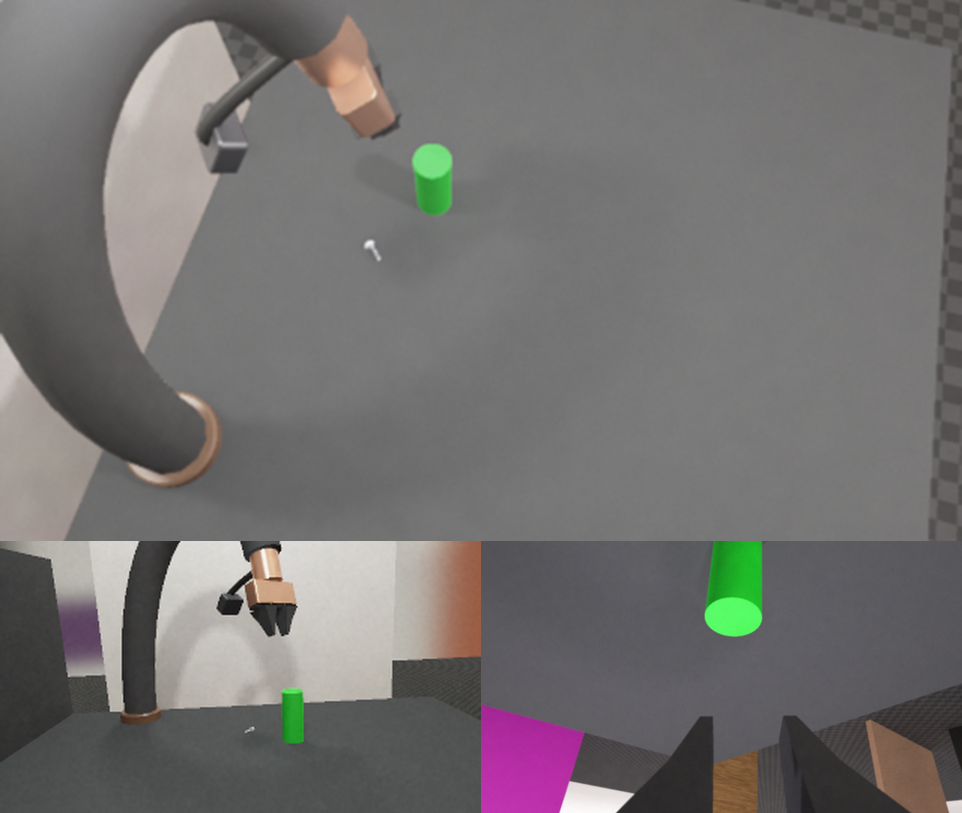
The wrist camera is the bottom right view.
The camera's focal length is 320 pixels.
Prompt: How far into the scene is the cylinder at x=735, y=578, counting from the camera?
Response: 20.7 centimetres

Prompt: How far into the scene is the point at x=497, y=808, counting from the camera?
Response: 168.8 centimetres

Prompt: How far into the scene is the point at x=688, y=669, counting from the camera?
Response: 44.0 centimetres

